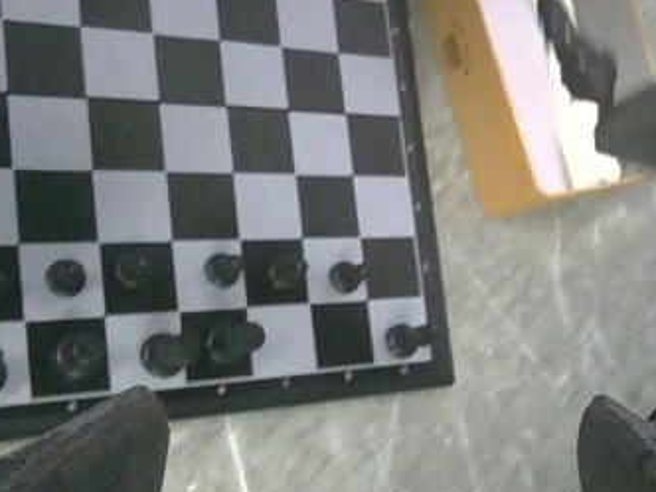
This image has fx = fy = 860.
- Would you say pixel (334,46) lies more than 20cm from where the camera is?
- yes
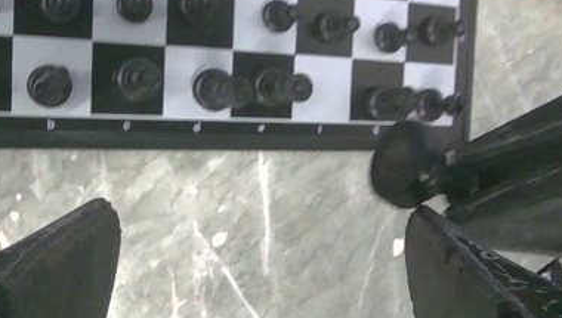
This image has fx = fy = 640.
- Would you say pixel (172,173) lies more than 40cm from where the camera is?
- no
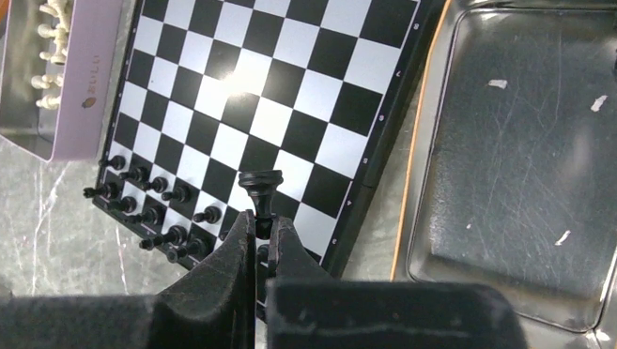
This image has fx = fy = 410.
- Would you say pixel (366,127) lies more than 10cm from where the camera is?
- yes
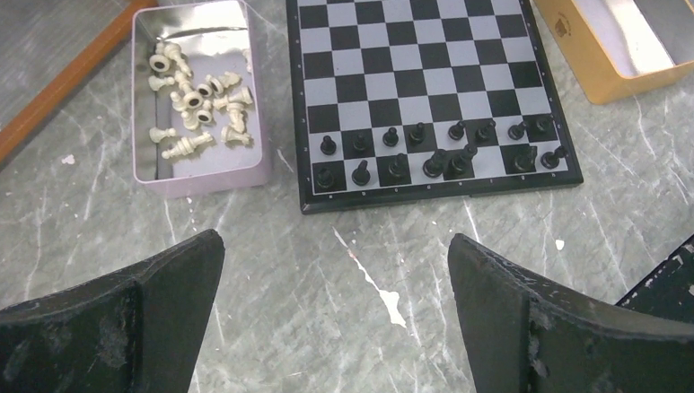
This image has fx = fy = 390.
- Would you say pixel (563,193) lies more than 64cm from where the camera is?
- no
